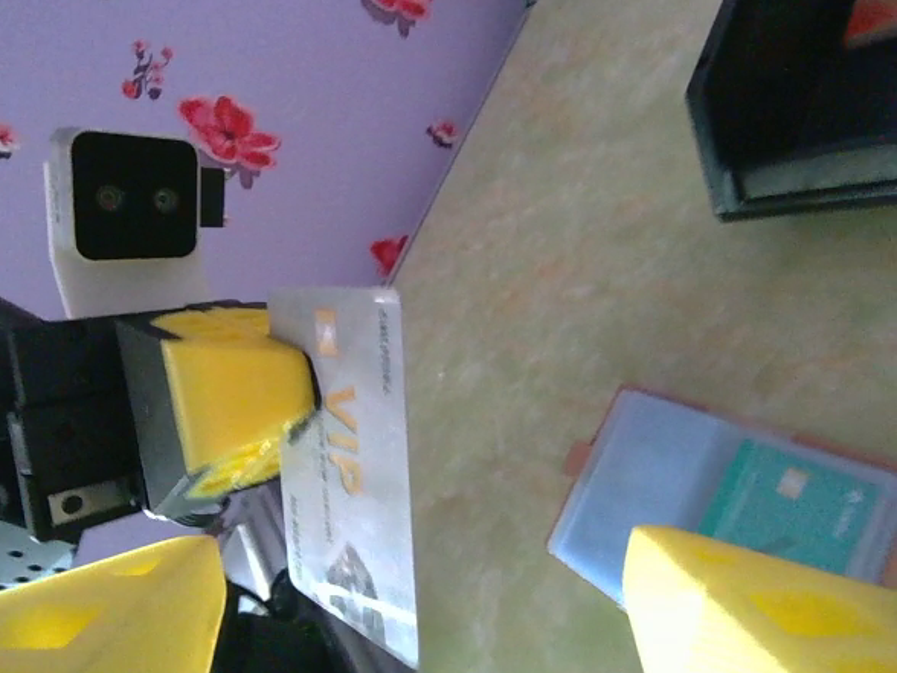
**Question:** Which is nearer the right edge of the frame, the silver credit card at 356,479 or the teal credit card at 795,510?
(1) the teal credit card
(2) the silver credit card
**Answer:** 1

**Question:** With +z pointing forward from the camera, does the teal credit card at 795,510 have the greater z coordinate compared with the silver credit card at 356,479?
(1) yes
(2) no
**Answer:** 1

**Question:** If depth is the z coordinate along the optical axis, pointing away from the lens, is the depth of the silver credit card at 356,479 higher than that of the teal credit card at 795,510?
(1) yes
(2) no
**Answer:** 2

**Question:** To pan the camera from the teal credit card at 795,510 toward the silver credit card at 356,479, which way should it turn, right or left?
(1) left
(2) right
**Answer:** 1

